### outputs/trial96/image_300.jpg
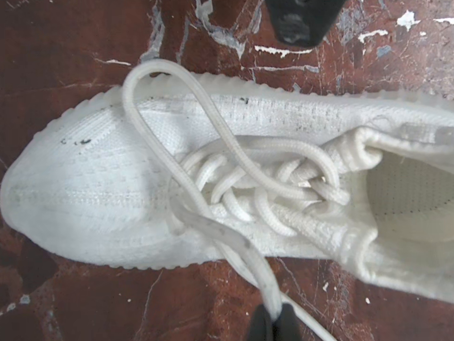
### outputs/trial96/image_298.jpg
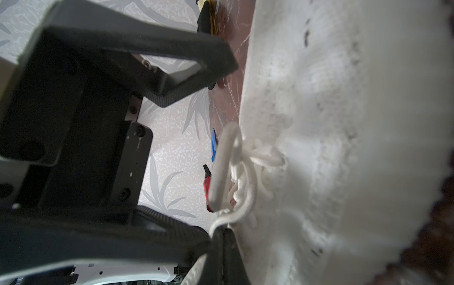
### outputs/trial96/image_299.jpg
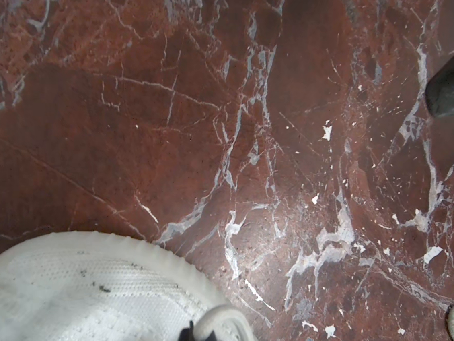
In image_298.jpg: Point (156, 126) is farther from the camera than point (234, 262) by 0.565 m.
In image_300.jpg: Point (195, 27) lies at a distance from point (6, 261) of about 0.170 m.
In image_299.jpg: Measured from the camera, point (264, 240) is 0.191 m away.
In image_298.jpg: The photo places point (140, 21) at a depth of 0.065 m.
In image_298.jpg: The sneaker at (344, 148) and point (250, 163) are 0.045 m apart.
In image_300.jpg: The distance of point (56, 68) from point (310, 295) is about 0.190 m.
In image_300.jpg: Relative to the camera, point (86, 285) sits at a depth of 0.210 m.
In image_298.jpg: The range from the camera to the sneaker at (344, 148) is 0.052 m.
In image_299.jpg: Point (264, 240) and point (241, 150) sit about 0.061 m from each other.
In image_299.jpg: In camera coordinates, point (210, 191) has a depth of 0.175 m.
